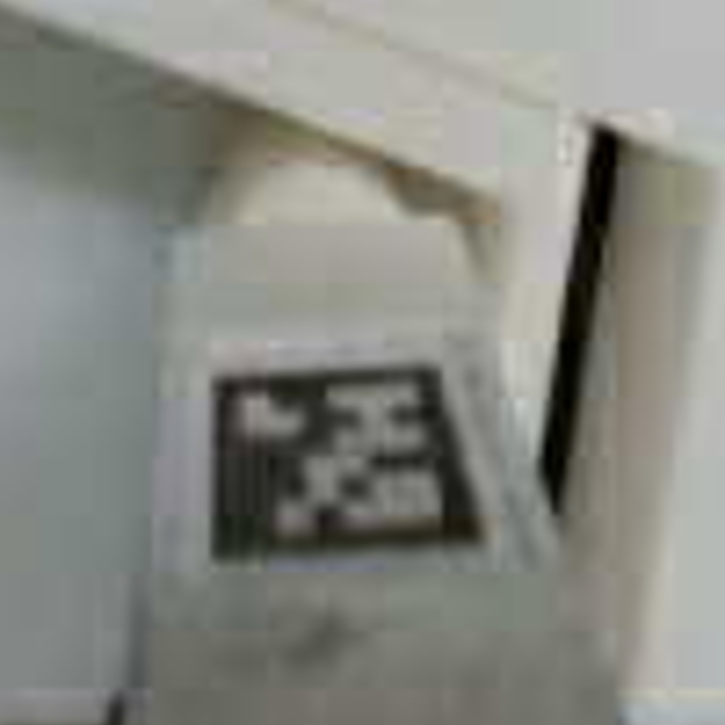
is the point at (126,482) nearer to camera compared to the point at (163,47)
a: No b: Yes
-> a
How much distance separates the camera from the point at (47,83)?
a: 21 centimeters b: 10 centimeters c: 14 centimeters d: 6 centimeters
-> c
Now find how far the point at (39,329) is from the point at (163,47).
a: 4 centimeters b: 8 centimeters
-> a
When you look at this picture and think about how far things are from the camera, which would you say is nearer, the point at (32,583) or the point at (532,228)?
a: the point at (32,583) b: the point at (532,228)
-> b
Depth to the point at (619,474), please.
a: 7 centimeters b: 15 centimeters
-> b
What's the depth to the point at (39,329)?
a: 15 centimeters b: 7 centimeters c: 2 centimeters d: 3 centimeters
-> a
